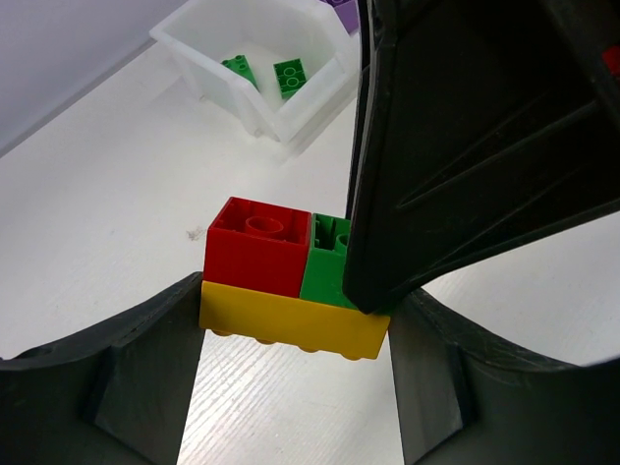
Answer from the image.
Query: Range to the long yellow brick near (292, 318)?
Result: 12.6 cm.
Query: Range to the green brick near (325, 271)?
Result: 11.9 cm.
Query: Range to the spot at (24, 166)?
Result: 43.5 cm.
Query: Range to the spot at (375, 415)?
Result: 29.6 cm.
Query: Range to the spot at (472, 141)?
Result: 8.7 cm.
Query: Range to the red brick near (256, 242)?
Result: 11.6 cm.
